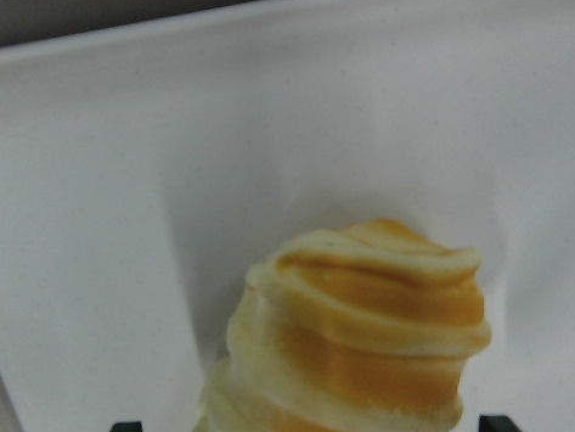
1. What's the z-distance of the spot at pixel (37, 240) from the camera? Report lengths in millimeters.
152
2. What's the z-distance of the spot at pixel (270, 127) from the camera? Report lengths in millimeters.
149
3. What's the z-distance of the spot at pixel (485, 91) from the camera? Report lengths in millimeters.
153
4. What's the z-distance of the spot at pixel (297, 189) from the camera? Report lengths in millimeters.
155
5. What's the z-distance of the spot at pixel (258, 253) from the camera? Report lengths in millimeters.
160
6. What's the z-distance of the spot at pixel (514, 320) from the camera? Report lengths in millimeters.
179
